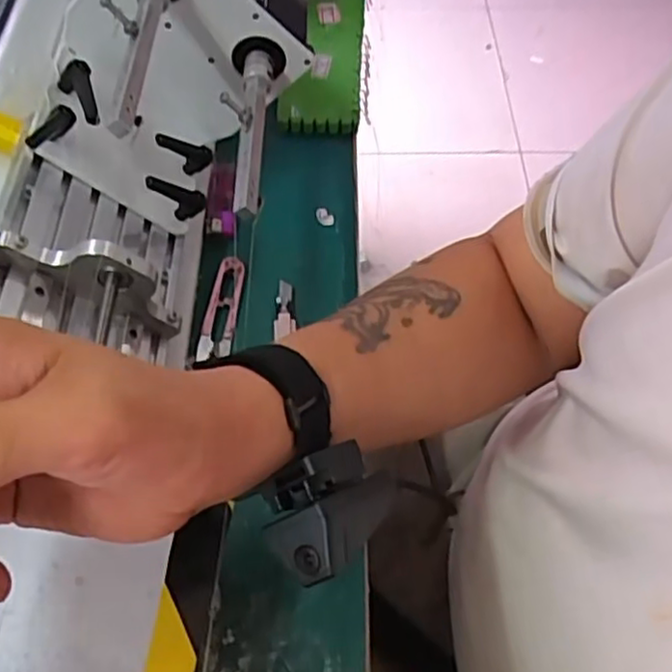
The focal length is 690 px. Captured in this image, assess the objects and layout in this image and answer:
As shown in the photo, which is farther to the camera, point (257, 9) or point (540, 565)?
point (257, 9)

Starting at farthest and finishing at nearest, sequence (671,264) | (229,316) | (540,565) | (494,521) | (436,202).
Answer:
1. (436,202)
2. (229,316)
3. (494,521)
4. (540,565)
5. (671,264)

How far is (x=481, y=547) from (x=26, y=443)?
11.99 inches

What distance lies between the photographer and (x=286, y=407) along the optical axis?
0.279 meters

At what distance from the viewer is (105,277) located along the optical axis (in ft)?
1.274

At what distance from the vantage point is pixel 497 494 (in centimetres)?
40.7

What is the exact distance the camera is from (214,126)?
52.5 centimetres

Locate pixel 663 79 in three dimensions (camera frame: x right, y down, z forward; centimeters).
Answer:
(15.1, -11.8, 32.2)

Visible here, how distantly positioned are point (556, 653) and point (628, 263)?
18.9 cm

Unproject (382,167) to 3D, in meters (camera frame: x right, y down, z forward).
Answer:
(0.110, -0.408, 1.668)

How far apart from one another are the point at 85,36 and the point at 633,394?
409 mm

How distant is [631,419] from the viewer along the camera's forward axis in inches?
11.21

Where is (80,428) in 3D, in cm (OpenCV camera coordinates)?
(-7.5, 2.7, 20.0)

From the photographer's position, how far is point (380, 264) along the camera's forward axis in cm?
160.9

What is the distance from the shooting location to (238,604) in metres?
0.398

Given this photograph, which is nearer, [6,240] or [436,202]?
[6,240]

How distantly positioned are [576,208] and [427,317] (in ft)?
0.305

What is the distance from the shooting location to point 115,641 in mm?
296

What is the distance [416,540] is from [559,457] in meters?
0.274

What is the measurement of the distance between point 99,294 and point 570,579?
0.296 meters

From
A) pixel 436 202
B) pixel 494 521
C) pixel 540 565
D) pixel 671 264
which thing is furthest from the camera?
pixel 436 202

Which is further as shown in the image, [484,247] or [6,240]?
[484,247]

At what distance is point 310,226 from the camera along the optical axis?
0.558 meters
